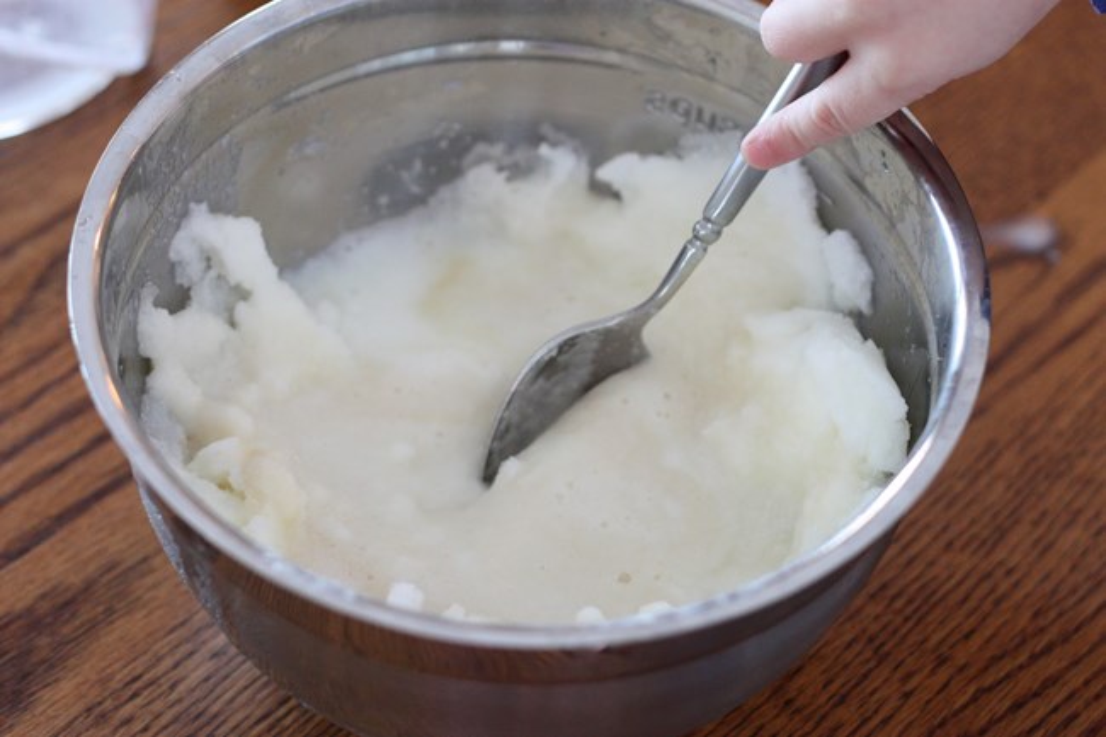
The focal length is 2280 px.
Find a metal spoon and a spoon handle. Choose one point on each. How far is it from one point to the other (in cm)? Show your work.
Metal spoon: at (625, 327), depth ≈ 56.9 cm
Spoon handle: at (732, 189), depth ≈ 53.0 cm
Difference across the image ≈ 3.9 cm
Depth difference = 56.9 - 53.0 = 3.9 cm
Straight-line distance = √(difference across the image² + depth difference²) = √(3.9² + 3.9²) = 5.5 cm
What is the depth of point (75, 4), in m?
0.662
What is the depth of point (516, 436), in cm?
56.7
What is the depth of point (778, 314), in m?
0.572
